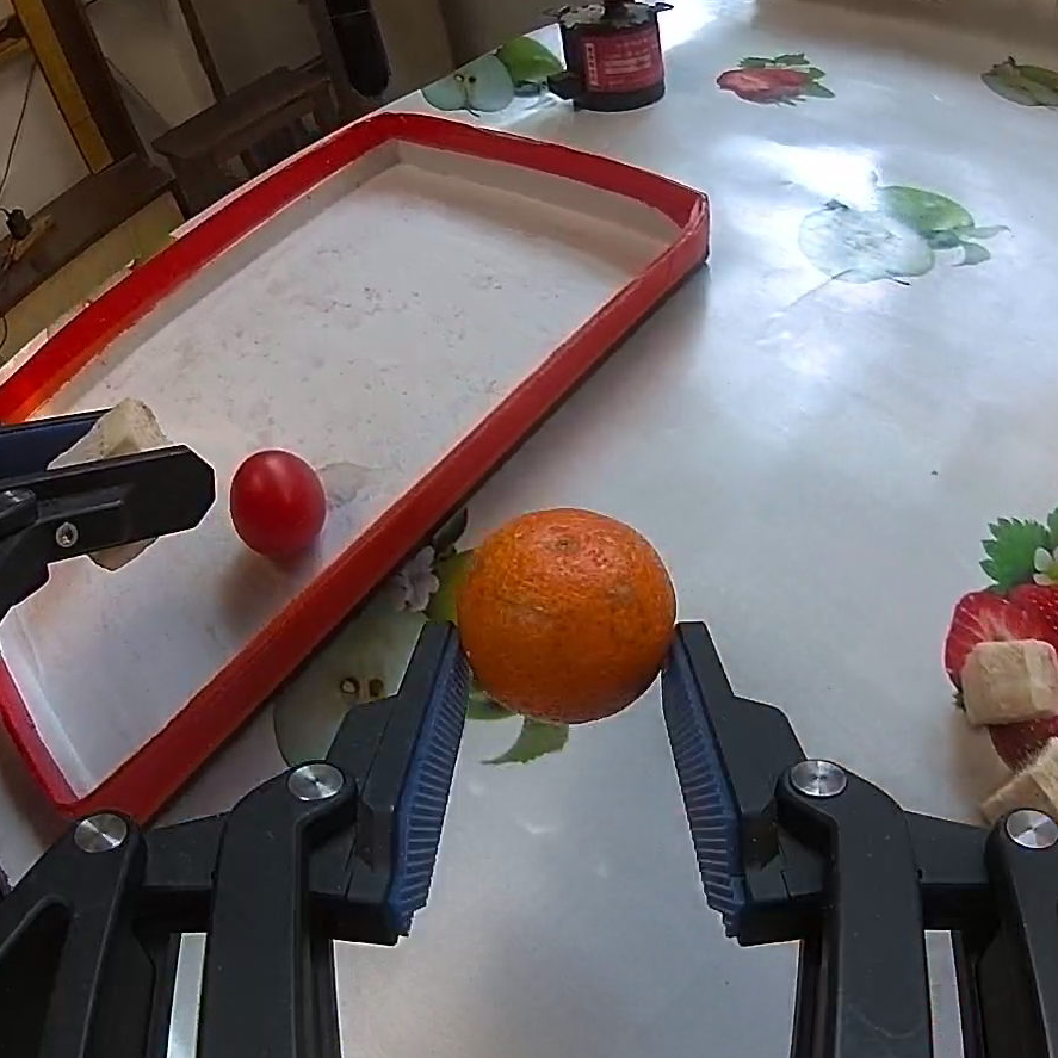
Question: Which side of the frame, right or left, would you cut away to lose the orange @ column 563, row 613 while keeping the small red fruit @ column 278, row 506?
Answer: right

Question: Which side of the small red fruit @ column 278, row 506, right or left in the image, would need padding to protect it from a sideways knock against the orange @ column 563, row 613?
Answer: right

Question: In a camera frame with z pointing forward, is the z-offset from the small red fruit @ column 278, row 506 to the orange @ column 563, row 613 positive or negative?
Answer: negative

